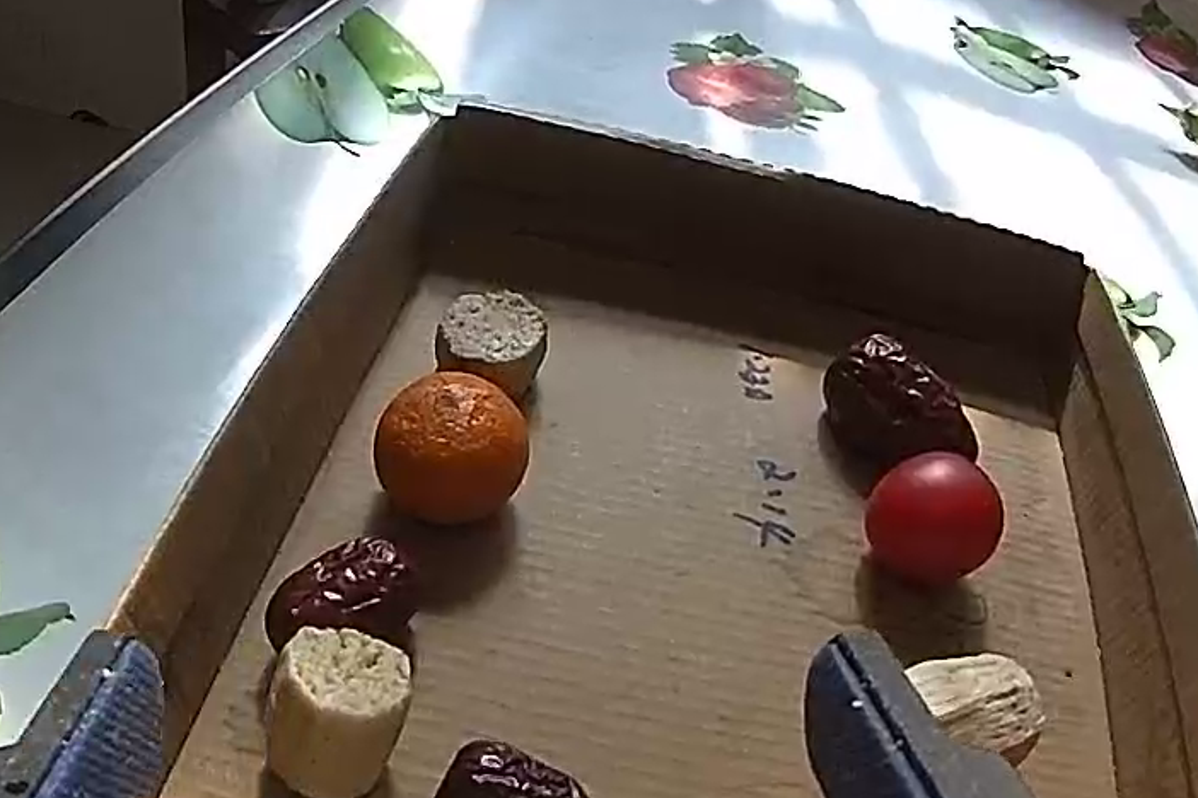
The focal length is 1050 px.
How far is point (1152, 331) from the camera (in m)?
0.317
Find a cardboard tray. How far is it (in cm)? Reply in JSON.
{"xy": [366, 289], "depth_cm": 26.2}
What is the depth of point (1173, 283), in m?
0.342
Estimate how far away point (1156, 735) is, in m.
0.181
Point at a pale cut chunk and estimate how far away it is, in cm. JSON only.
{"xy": [338, 711], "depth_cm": 16.6}
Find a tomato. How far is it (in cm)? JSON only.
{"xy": [936, 515], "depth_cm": 21.1}
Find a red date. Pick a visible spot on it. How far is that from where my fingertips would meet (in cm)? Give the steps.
Where the fingertips would meet: at (483, 636), depth ≈ 13.1 cm
Red date: at (342, 589), depth ≈ 19.2 cm
Ahead = object depth - fingertip depth = 19.2 - 13.1 = 6.1 cm
Right of the fingertips ≈ -2.6 cm
Down from the fingertips ≈ 0.7 cm
Straight-line distance = sqrt(ahead^2 + right^2 + down^2) = sqrt(6.1^2 + (-2.6)^2 + 0.7^2) = 6.7 cm
